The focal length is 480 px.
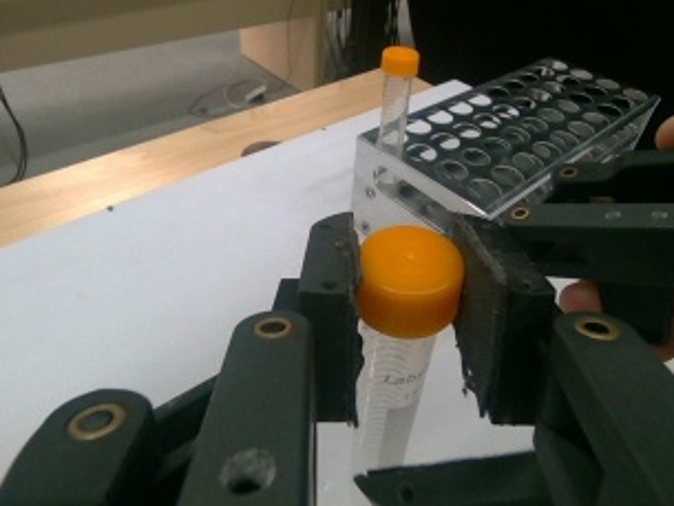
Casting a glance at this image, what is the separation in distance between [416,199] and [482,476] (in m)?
0.228

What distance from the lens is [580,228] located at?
11.7 cm

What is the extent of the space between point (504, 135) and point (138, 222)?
259 mm

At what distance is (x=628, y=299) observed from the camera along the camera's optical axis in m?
0.135

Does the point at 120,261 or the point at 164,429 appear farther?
the point at 120,261

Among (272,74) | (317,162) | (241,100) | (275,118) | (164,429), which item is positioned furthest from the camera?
(272,74)

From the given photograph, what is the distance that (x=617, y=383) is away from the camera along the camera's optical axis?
0.195 feet

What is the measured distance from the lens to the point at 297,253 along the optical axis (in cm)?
32.9

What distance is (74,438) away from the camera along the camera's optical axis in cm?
5.6

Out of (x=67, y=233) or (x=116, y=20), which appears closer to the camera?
(x=67, y=233)

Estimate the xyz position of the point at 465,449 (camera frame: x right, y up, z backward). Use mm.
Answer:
(63, -97, -235)

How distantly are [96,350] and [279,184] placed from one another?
0.596 feet

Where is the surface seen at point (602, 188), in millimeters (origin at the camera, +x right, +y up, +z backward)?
(74, 18, -131)

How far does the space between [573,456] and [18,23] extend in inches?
59.28

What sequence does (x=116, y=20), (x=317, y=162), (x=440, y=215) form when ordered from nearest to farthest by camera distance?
(x=440, y=215) < (x=317, y=162) < (x=116, y=20)

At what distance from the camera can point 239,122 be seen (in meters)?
0.489

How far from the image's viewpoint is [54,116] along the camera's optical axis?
175.0 cm

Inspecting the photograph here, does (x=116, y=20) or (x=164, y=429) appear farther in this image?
(x=116, y=20)

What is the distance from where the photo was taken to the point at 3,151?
1.529m

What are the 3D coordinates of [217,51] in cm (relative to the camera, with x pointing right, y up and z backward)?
(-56.5, 95.6, -226.8)

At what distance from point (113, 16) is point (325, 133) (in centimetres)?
118.6

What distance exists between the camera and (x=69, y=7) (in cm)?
123.7

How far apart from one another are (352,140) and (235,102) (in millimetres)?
1607
